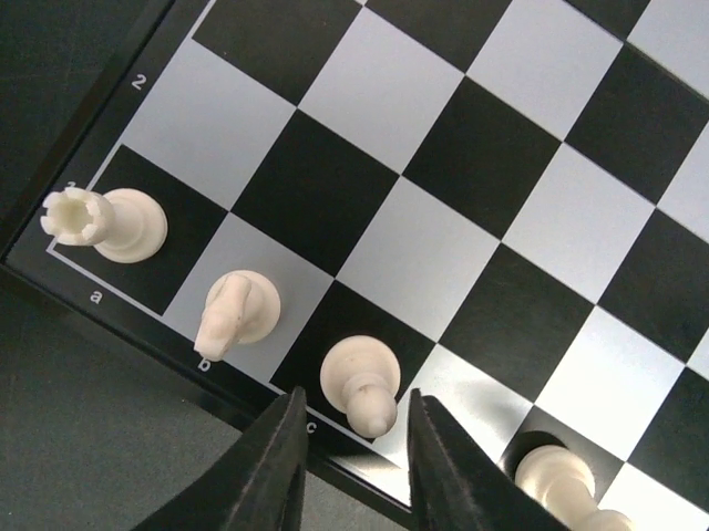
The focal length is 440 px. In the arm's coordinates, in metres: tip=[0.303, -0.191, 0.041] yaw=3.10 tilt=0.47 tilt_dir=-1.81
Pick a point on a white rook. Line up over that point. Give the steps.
White rook: pixel (105, 221)
Going straight down, the gripper lands at: (359, 418)
Offset right in the picture ≈ -0.051 m
Offset up in the picture ≈ 0.042 m
Picture right, in the arm's axes = (cos(yaw), sin(yaw)) = (cos(3.10), sin(3.10)) = (-0.999, 0.042)
Picture up, in the arm's axes = (-sin(yaw), cos(yaw)) = (-0.042, -0.999)
Move = offset right × picture right + offset up × picture up = -0.051 × (-0.999, 0.042) + 0.042 × (-0.042, -0.999) = (0.049, -0.044) m
New position = tip + move = (0.303, -0.191) + (0.049, -0.044) = (0.352, -0.235) m
Distance to move = √(0.049² + (-0.044)²) = 0.066 m
Lined up before the move (within 0.02 m)? 0.066 ≥ 0.02, so no
